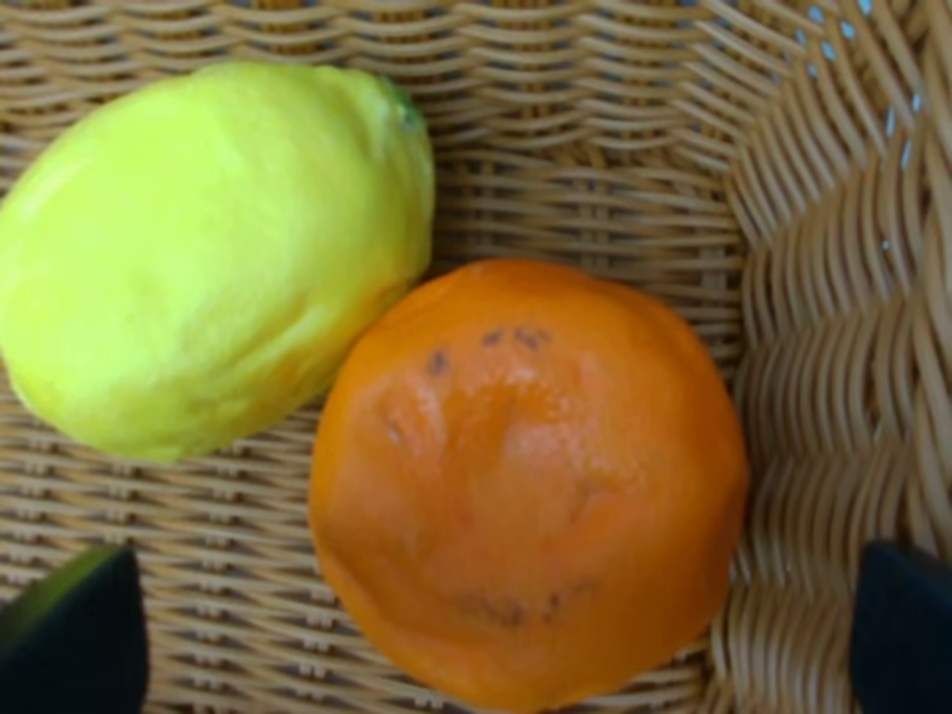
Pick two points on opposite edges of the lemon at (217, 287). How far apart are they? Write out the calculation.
Real size ~ 6.5 cm
Opposite edges: (217, 64), (217, 448)
Size in pixels = 448 - 64 = 384 px
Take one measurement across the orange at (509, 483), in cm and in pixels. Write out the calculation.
Real size ~ 6.7 cm
Opposite edges: (316, 445), (739, 530)
Size in pixels = sqrt((739 - 316)**2 + (530 - 445)**2) = 431 px
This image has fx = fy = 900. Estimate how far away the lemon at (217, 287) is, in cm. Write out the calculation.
Distance = focal length * real size / size in pixels = 900 * 6.5 / 384 = 15.2 cm
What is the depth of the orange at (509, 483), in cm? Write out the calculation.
Distance = focal length * real size / size in pixels = 900 * 6.7 / 431 = 14.0 cm
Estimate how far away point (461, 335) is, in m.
0.134
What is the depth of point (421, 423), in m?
0.133
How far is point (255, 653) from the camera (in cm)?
19.7
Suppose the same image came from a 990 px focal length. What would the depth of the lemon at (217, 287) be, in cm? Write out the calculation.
Distance = focal length * real size / size in pixels = 990 * 6.5 / 384 = 16.8 cm
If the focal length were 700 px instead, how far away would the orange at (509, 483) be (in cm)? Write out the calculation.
Distance = focal length * real size / size in pixels = 700 * 6.7 / 431 = 10.9 cm
